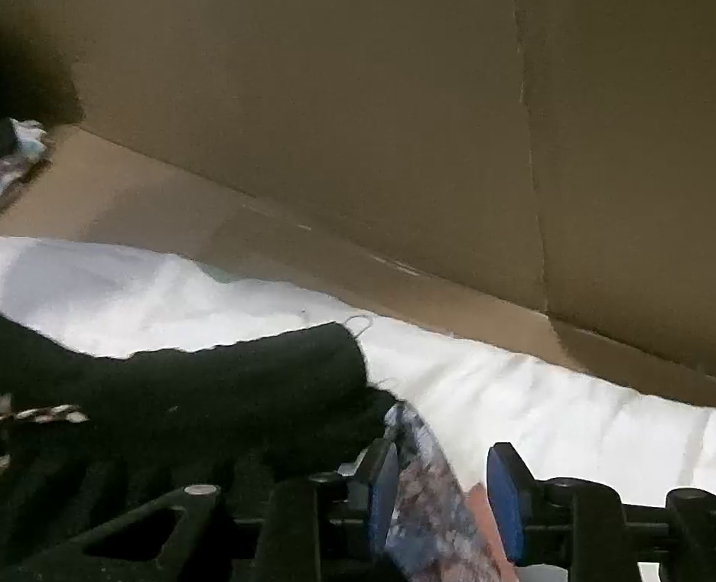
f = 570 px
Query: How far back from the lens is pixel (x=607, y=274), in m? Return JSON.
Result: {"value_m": 0.217}
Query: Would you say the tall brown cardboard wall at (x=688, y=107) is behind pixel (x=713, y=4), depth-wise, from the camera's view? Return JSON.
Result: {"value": true}
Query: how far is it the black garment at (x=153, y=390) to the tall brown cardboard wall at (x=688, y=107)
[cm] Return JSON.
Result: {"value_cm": 21.4}
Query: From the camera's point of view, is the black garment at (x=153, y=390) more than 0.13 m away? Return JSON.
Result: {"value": true}
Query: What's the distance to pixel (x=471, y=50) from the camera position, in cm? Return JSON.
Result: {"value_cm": 19.5}
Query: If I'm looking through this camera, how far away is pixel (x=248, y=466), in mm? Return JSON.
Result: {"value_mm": 195}
